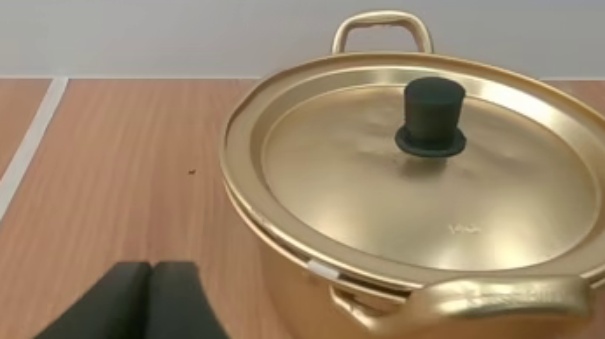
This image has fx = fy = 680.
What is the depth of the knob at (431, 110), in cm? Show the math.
Physical span ≈ 3.1 cm
Edge pixels: (431, 77), (431, 156)
Span in the image = 156 − 77 = 79 px
Depth = focal length × physical span ÷ span in the image = 680 × 3.1 ÷ 79 = 26.7 cm
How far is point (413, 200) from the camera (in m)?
0.250
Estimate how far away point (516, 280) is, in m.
0.187
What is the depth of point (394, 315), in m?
0.217
